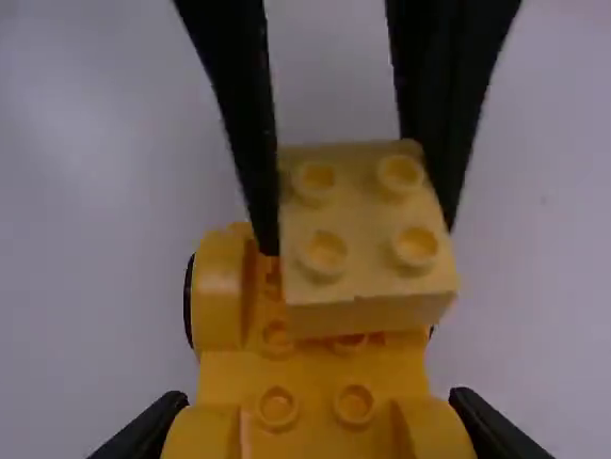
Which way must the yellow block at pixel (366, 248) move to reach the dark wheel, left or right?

Left.

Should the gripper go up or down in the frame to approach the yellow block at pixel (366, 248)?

Up.

